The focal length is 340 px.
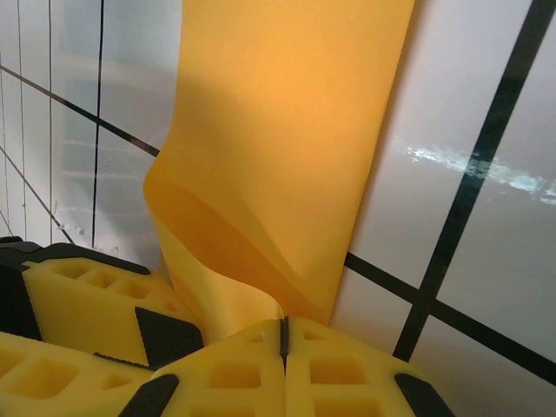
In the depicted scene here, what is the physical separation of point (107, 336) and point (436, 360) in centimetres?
9.8

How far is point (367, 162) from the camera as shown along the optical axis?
0.082 metres

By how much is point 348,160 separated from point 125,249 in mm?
150

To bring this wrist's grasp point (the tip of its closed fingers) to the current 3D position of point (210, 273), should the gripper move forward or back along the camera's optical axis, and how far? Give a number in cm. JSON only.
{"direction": "forward", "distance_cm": 2.4}

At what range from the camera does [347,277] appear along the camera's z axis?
0.090 meters

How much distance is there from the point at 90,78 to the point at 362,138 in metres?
0.189

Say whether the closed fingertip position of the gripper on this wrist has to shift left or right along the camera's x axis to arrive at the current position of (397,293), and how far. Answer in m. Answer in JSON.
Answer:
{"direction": "right", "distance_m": 0.026}

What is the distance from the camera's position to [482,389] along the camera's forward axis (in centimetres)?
7.0

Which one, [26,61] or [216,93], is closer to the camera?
[216,93]

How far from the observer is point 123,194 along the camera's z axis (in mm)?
185

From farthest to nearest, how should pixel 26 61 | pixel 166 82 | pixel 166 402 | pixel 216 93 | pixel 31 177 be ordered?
pixel 31 177 > pixel 26 61 > pixel 166 82 > pixel 216 93 > pixel 166 402

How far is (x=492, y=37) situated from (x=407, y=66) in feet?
0.052

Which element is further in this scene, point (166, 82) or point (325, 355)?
point (166, 82)

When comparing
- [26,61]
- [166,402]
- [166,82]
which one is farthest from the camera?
[26,61]

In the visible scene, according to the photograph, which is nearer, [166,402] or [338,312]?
[166,402]

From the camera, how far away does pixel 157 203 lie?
0.447 feet

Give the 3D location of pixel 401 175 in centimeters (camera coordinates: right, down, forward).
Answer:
(2.8, -0.8, 7.7)

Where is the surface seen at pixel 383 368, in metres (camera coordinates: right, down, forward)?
(0.020, 0.029, 0.064)

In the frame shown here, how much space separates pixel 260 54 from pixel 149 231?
0.103 metres

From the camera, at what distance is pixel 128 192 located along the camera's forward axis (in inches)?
7.09

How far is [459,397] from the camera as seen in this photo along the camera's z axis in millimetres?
73

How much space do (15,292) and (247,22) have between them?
0.374 ft

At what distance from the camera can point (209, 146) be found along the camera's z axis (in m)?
0.122

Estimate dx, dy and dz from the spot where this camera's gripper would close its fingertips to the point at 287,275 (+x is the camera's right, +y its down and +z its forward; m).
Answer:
(0.001, -0.016, 0.008)

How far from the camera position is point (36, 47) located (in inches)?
10.87

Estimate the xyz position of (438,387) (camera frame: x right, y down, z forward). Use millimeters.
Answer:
(36, 39, 76)

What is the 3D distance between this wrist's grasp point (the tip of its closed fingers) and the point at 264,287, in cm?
2.0
